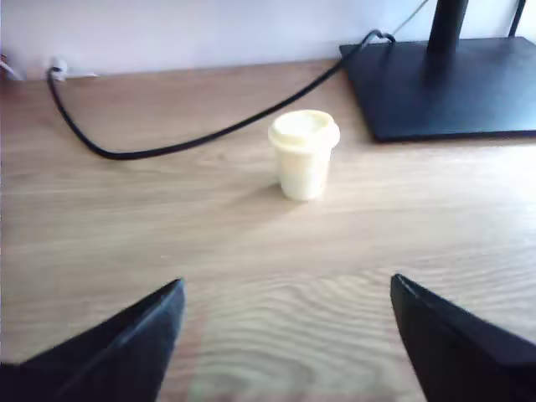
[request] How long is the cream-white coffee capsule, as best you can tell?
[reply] Approximately 50 millimeters.
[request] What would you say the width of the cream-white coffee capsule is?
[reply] Approximately 30 millimeters.
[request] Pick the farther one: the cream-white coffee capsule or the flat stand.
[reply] The flat stand.
